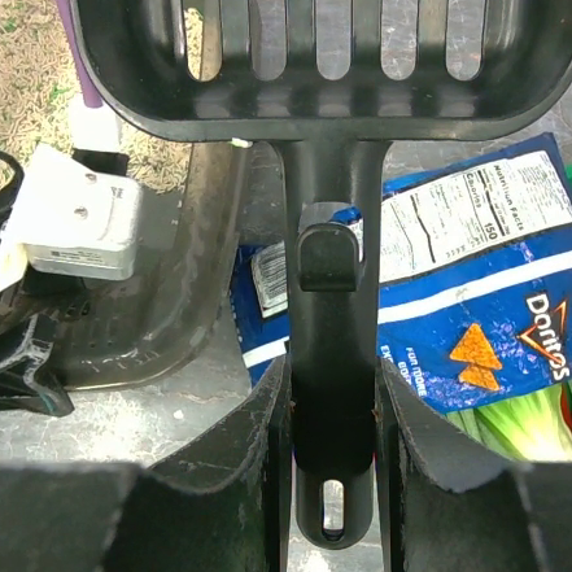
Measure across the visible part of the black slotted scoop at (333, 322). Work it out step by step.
Real span: about 11.9 cm
Opposite edges: (333, 81), (333, 548)
Span in pixels = 548 - 81 = 467 px
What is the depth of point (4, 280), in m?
0.223
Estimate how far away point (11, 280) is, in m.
0.226
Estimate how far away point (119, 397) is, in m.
0.407
